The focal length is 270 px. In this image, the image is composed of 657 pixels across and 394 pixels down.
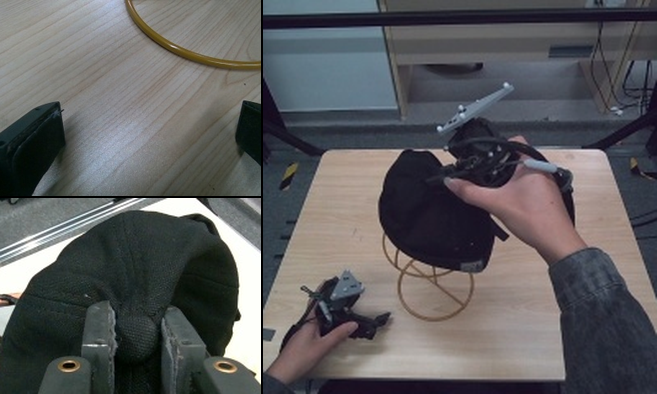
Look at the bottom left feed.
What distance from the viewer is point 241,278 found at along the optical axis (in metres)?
0.532

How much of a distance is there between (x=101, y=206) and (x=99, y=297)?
1510mm

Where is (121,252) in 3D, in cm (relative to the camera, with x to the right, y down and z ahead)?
(-0.5, -2.1, 13.3)

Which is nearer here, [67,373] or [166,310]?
[67,373]

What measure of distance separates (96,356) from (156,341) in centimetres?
3.0

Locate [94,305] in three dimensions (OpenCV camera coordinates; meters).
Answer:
(-0.016, 0.004, 0.112)

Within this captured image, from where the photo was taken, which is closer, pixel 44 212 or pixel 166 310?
pixel 166 310

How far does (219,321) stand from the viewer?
17.9 cm

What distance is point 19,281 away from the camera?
0.512 meters

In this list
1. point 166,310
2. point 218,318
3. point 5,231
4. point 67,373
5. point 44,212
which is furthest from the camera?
point 44,212

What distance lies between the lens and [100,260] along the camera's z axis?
0.134m

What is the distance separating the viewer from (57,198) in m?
1.597

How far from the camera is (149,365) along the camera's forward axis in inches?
4.03

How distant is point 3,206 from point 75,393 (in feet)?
5.721

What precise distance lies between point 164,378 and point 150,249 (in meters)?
0.064

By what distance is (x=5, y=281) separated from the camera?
51.1 centimetres

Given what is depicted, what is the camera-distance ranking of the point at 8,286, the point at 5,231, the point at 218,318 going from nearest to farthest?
the point at 218,318 < the point at 8,286 < the point at 5,231

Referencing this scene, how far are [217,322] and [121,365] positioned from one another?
0.317 feet

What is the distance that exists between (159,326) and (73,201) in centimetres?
163.2

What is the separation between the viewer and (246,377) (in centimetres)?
6.8

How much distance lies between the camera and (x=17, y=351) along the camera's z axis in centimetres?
13.1

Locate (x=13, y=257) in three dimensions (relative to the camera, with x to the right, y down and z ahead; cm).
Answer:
(-58.3, -19.0, 129.0)
